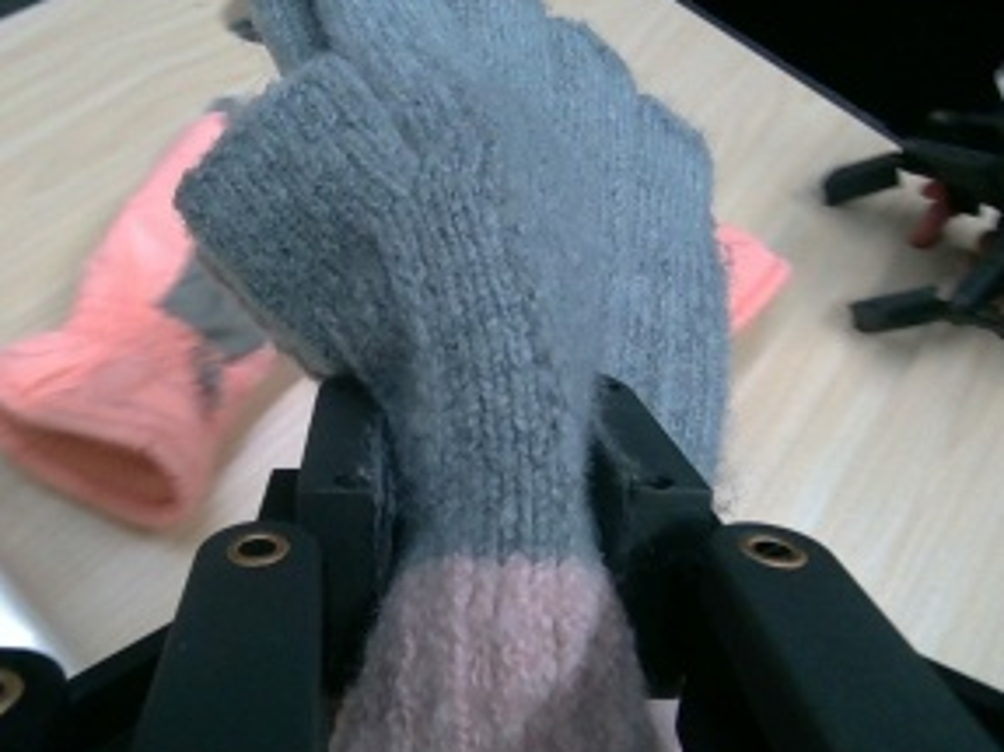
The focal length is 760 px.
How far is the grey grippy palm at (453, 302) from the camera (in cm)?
9.7
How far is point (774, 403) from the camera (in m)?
0.383
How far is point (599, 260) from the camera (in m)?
0.124
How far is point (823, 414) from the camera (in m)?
0.385
